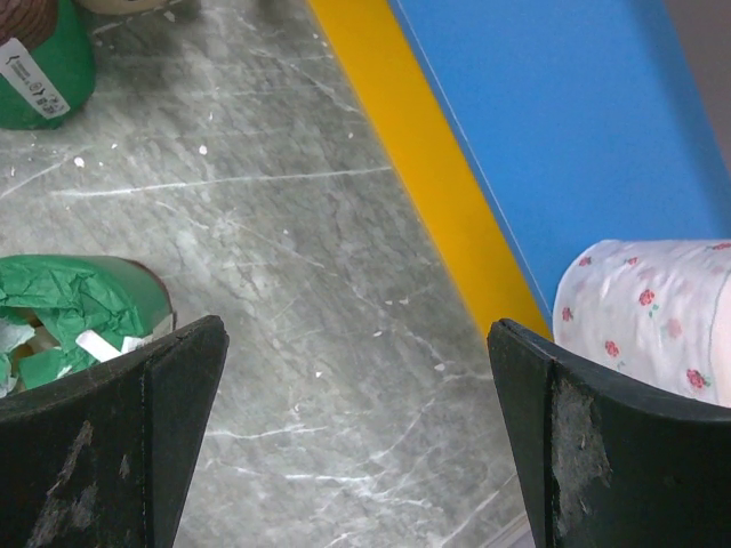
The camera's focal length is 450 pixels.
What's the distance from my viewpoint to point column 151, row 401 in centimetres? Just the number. 9.6
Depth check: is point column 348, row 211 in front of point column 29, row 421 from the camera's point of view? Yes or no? no
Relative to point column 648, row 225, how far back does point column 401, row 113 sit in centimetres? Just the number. 9.0
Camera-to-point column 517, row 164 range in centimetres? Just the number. 30.3
